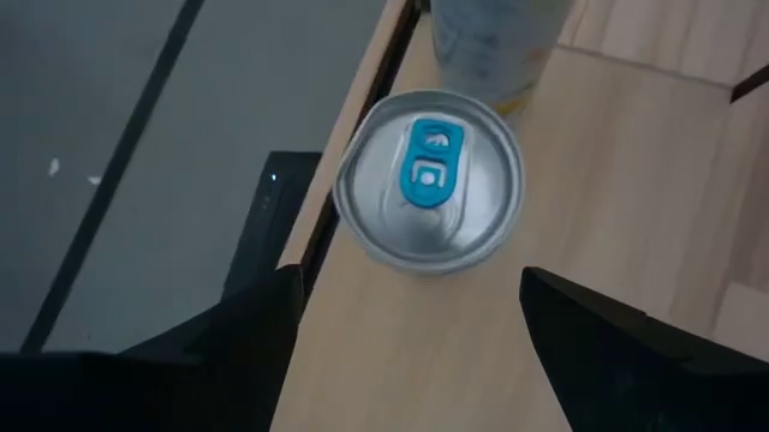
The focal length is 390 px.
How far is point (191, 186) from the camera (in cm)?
112.9
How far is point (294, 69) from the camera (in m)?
1.148
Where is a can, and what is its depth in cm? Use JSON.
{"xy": [428, 185], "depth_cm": 10.0}
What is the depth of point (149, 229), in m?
1.123
